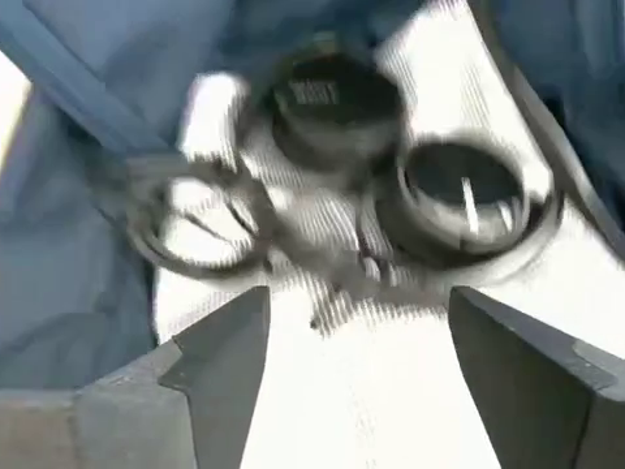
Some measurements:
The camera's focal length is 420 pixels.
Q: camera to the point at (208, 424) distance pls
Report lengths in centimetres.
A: 6.6 centimetres.
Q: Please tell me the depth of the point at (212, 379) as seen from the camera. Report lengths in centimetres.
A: 6.7 centimetres.
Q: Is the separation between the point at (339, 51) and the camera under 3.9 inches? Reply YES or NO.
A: NO.
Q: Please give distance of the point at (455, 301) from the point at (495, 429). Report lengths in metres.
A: 0.030 metres.
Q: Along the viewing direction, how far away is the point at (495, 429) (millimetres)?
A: 82 millimetres.
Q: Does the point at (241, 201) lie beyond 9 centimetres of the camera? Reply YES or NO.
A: YES.
